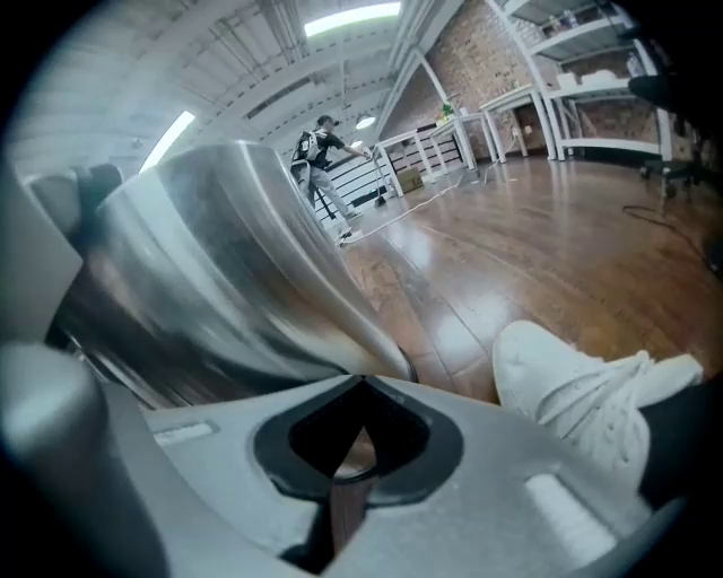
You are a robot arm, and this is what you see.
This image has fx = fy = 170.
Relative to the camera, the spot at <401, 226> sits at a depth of 0.882 metres.
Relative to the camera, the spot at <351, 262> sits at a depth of 0.761 metres.
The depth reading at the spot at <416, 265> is 0.481 metres.
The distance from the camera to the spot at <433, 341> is 0.264 metres.
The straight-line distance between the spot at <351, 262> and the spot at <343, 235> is 0.462 metres.
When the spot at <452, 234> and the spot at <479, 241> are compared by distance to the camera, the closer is the spot at <479, 241>.
